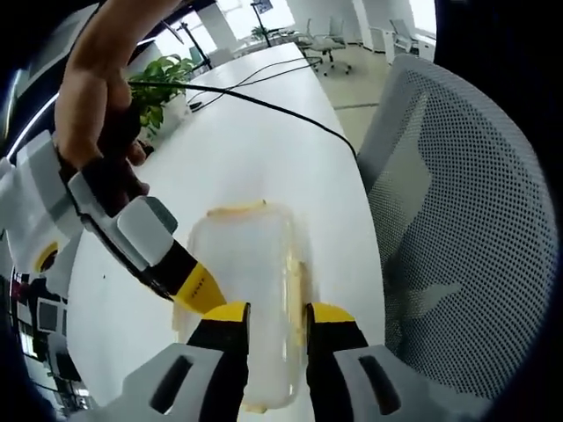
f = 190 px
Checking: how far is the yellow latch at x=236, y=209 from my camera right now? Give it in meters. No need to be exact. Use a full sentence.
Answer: The yellow latch at x=236, y=209 sits 0.27 m from the camera.
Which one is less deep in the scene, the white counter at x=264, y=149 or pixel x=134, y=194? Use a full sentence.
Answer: Of the white counter at x=264, y=149 and pixel x=134, y=194, the camera is closer to pixel x=134, y=194.
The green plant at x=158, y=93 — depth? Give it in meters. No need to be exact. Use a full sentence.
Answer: In this image, the depth of the green plant at x=158, y=93 is roughly 0.43 m.
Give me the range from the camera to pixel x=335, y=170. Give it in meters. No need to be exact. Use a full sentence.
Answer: Pixel x=335, y=170 appears at a camera distance of 0.25 m.
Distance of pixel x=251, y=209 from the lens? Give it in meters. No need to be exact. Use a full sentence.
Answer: Along the camera's viewing axis, pixel x=251, y=209 is 0.26 m out.
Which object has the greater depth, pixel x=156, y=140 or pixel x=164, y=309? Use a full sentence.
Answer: Out of pixel x=156, y=140 and pixel x=164, y=309, the one further from the camera is pixel x=156, y=140.
